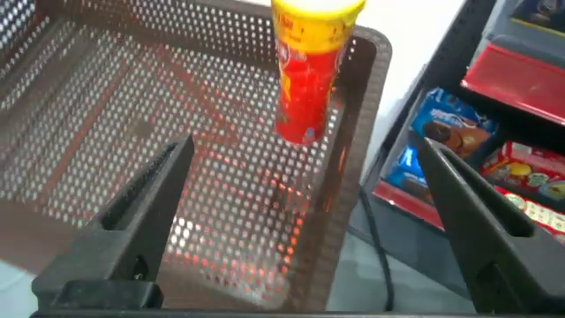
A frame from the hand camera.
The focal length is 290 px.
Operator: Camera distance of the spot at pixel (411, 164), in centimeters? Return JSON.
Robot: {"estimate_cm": 54.2}
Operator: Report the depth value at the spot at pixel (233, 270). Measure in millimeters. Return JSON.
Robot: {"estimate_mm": 307}
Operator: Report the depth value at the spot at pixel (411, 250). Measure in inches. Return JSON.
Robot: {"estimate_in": 38.0}
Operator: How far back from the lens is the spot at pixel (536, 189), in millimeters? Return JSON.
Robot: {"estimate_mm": 583}
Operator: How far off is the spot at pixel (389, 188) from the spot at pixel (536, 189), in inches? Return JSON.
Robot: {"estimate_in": 11.4}
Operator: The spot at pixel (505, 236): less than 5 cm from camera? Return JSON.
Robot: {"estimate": false}
